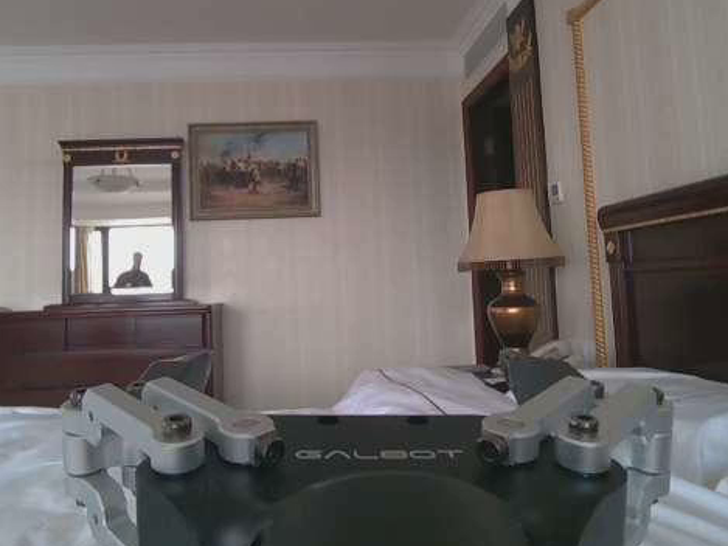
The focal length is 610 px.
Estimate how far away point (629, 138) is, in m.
2.021
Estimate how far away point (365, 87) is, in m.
3.916
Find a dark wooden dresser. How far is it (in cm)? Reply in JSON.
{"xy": [50, 351], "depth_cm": 314.0}
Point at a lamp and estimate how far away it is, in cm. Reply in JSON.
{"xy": [509, 234], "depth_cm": 242.5}
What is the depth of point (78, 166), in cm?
368.9
